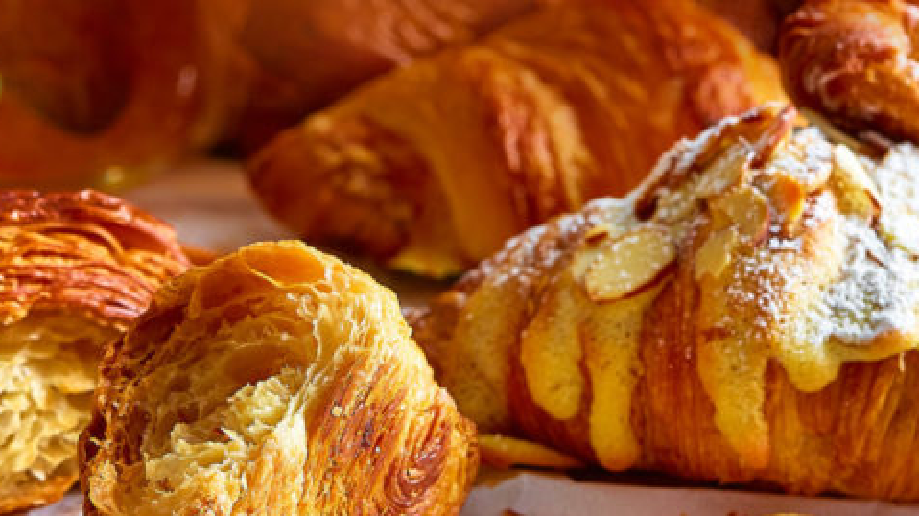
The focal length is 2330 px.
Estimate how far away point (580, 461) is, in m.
0.422
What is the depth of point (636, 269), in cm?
40.2
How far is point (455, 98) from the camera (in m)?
0.517
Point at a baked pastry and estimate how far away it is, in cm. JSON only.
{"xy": [273, 430], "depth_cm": 35.7}
